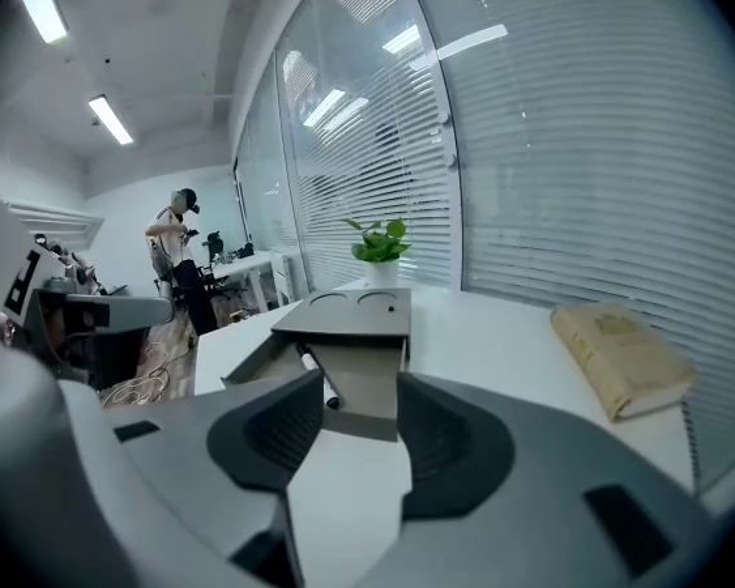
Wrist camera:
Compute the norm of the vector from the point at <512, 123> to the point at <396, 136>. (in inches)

Approx. 13 inches.

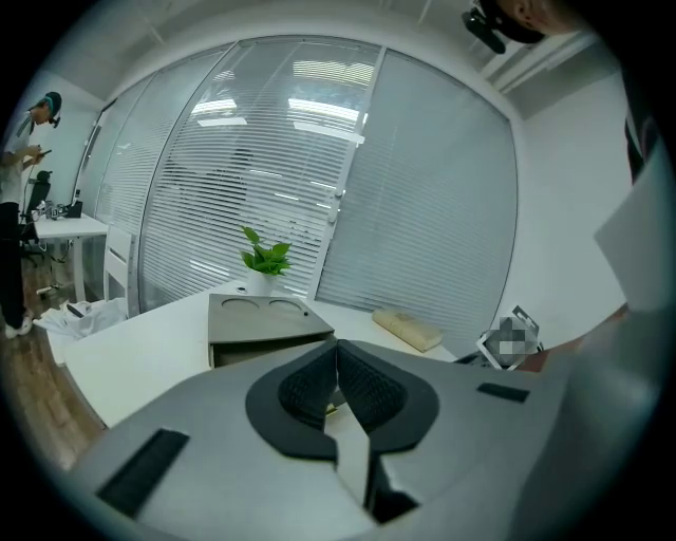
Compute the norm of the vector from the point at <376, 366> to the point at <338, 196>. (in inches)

Approx. 24 inches.

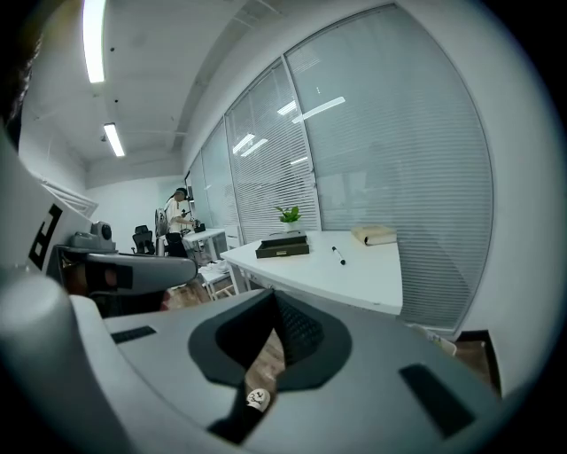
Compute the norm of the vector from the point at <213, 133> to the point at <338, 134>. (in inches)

Approx. 79 inches.

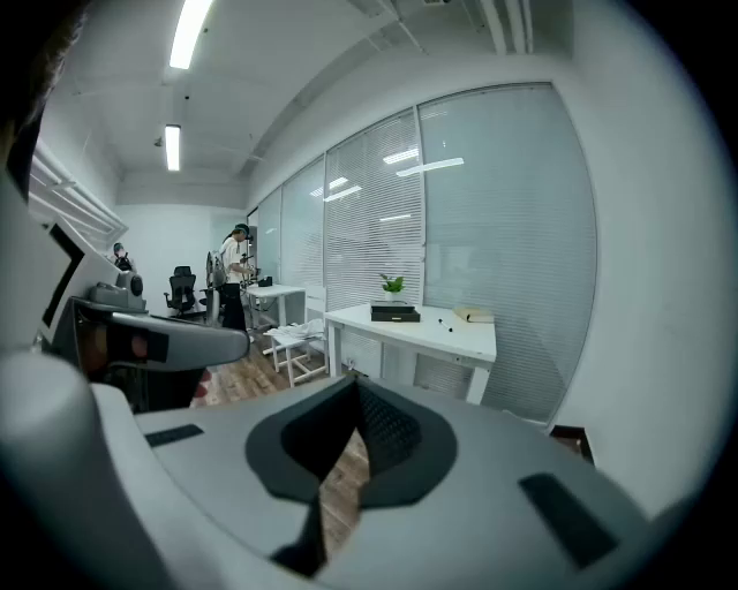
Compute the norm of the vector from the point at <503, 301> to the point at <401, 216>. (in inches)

Approx. 36 inches.

